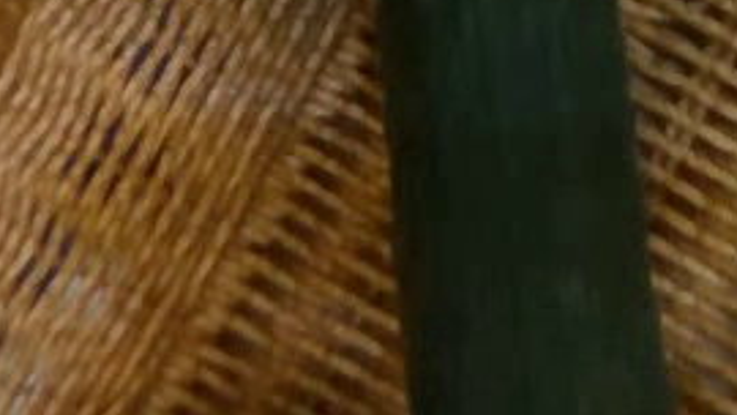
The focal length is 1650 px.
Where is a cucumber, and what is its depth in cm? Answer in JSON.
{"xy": [533, 356], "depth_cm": 25.0}
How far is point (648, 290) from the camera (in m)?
0.258
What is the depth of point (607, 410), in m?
0.247
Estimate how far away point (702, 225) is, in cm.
28.7
